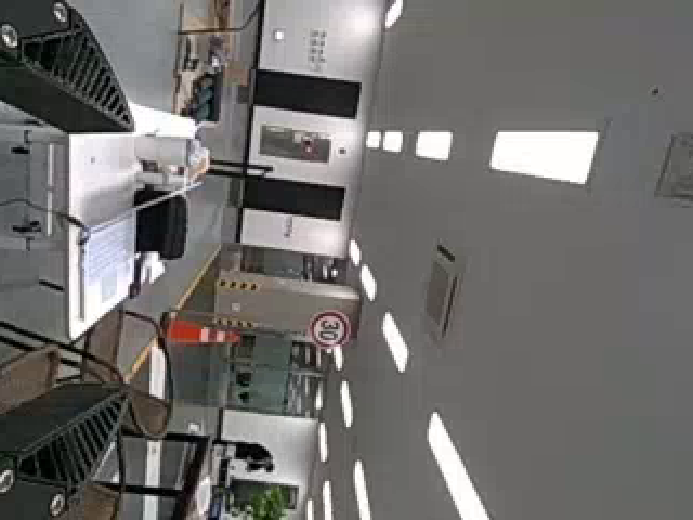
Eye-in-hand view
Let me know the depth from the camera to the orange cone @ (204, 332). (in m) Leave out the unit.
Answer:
4.87
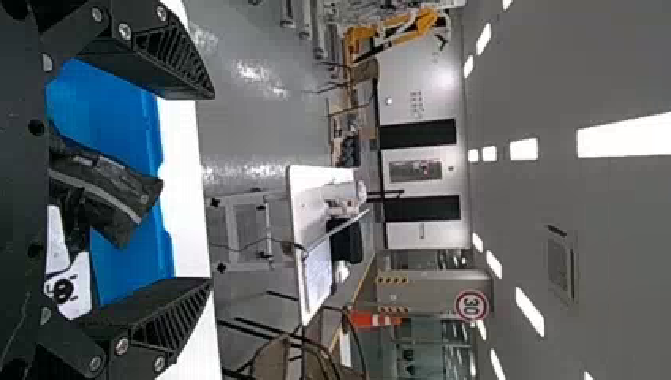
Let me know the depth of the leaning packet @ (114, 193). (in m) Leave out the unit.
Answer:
0.37
